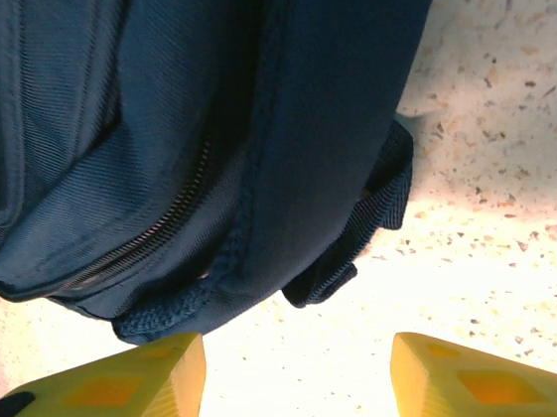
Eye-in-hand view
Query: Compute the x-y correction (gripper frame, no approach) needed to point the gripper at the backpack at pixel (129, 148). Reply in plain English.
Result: Centering the claw on the backpack means moving it 4.2 cm left and 4.2 cm up.
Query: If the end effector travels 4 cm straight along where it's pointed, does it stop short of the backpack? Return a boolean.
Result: False
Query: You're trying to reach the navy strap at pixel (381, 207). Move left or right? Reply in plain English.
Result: The navy strap at pixel (381, 207) lies to the gripper's right.
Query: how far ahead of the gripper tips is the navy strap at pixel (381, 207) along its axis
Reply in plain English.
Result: In the gripper's forward direction, the gap from the tips to the navy strap at pixel (381, 207) measures 4.2 cm.
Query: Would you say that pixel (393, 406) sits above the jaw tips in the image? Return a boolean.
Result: False.
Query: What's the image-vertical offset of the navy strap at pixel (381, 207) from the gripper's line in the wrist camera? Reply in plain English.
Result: Measured in the wrist cam image, the navy strap at pixel (381, 207)'s vertical distance from the end effector's aim line is 1.8 cm up.
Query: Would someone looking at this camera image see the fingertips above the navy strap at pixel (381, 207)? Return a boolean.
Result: False.
